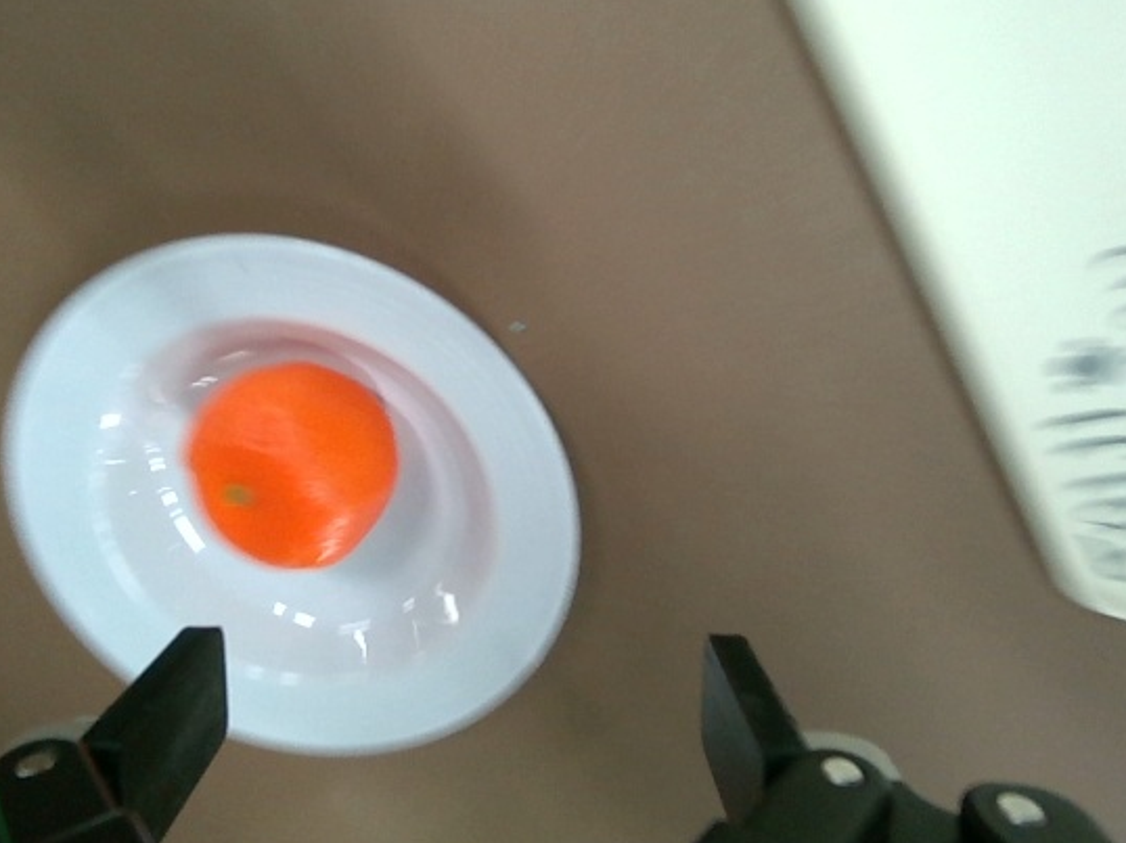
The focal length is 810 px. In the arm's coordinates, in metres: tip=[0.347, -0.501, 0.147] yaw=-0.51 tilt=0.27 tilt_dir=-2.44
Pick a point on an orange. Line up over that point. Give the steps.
Orange: pixel (289, 452)
Where the gripper would land: (521, 429)
Error right in the image ≈ -0.072 m
Error up in the image ≈ 0.003 m
Image right, in the arm's axes = (cos(yaw), sin(yaw)) = (cos(-0.51), sin(-0.51)) = (0.873, -0.488)
Image up, in the arm's axes = (-sin(yaw), cos(yaw)) = (0.488, 0.873)
Move = error right × image right + error up × image up = -0.072 × (0.873, -0.488) + 0.003 × (0.488, 0.873) = (-0.061, 0.038) m
Target = tip + move = (0.347, -0.501) + (-0.061, 0.038) = (0.286, -0.463) m
Length of the move = √((-0.061)² + 0.038²) = 0.072 m
Lined up before the move (within 0.02 m)? 0.072 ≥ 0.02, so no
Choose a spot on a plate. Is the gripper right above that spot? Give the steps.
Plate: pixel (377, 651)
Where the gripper would land: (521, 429)
Error right in the image ≈ -0.061 m
Error up in the image ≈ -0.103 m
Image right, in the arm's axes = (cos(yaw), sin(yaw)) = (cos(-0.51), sin(-0.51)) = (0.873, -0.488)
Image up, in the arm's axes = (-sin(yaw), cos(yaw)) = (0.488, 0.873)
Move = error right × image right + error up × image up = -0.061 × (0.873, -0.488) + (-0.103) × (0.488, 0.873) = (-0.104, -0.060) m
Target = tip + move = (0.347, -0.501) + (-0.104, -0.060) = (0.243, -0.561) m
Length of the move = √((-0.104)² + (-0.060)²) = 0.120 m
Lined up (within 0.02 m)? 0.120 ≥ 0.02, so no
